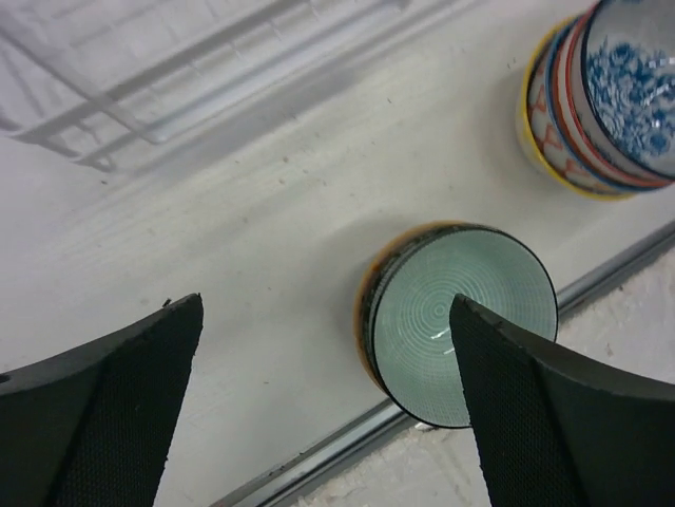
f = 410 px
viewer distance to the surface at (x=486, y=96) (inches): 11.8
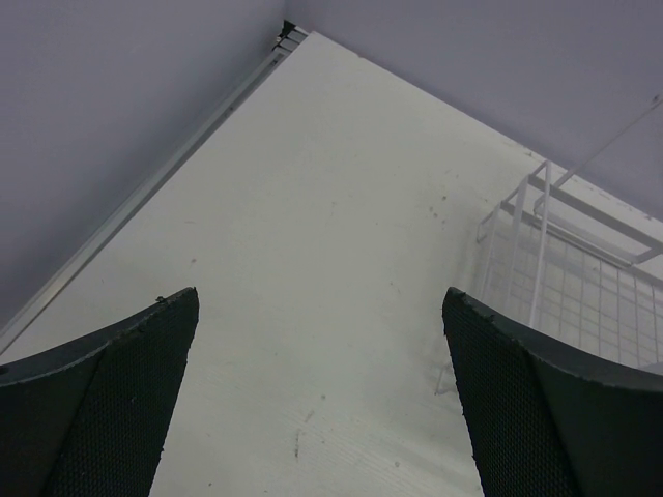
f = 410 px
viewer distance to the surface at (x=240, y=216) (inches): 18.5
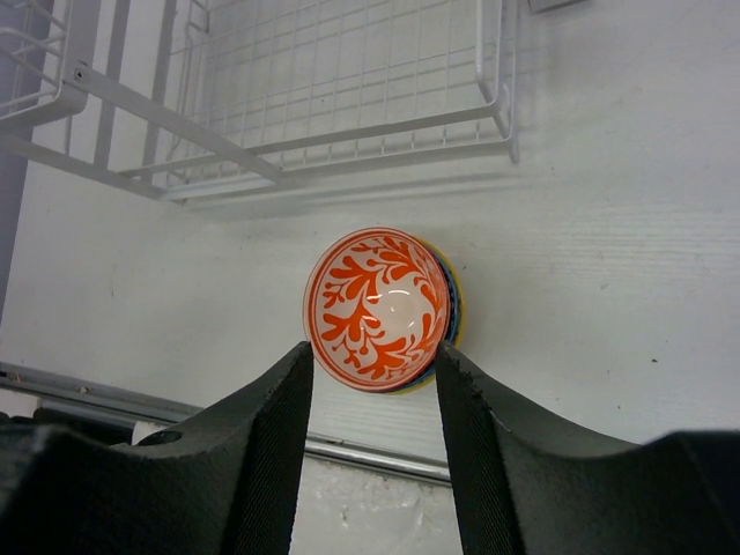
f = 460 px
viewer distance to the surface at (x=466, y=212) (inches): 15.1
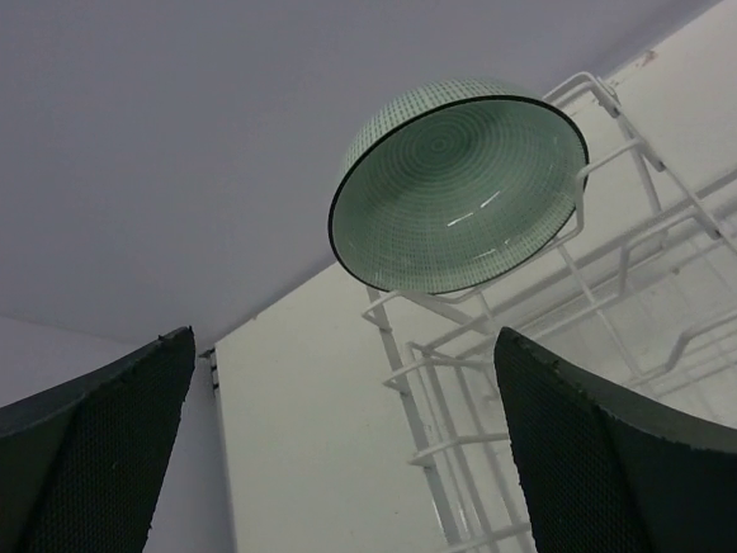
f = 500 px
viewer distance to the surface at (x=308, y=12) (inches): 15.1
